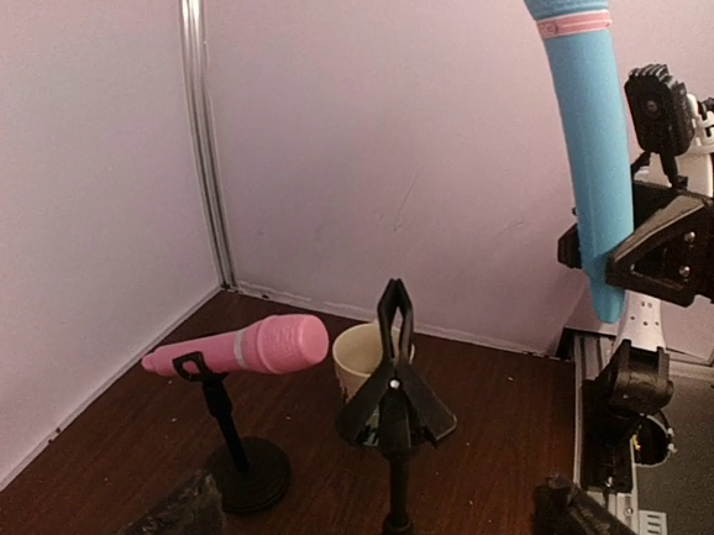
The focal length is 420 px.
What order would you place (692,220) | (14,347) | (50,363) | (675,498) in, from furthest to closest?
(50,363)
(14,347)
(675,498)
(692,220)

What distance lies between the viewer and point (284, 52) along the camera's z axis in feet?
2.115

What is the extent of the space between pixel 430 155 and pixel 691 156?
0.455 metres

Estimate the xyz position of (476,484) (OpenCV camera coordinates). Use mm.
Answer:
(140, 258, 433)

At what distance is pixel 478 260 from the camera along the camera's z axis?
675mm

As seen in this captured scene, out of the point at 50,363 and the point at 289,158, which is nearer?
the point at 50,363

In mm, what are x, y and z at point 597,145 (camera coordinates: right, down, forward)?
(114, -60, 171)

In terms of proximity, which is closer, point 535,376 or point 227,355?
point 227,355

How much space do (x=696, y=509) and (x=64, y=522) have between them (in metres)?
0.796

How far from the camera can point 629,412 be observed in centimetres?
39.9

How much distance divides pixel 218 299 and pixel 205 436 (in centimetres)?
36.0

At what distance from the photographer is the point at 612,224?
0.185 metres

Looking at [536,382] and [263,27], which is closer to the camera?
[536,382]

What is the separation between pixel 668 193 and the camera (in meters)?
0.203

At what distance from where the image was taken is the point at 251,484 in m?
0.430

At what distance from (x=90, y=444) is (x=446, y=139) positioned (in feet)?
2.320

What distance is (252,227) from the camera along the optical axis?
842mm

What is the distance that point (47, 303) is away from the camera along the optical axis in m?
0.509

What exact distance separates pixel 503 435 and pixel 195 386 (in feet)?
1.519

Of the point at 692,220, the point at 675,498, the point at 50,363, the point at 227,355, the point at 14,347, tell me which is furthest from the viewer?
the point at 50,363

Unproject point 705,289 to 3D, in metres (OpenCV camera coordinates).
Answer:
(0.216, 0.011, 0.194)

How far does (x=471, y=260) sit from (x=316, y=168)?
0.312 m

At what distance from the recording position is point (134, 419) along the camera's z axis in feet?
1.765
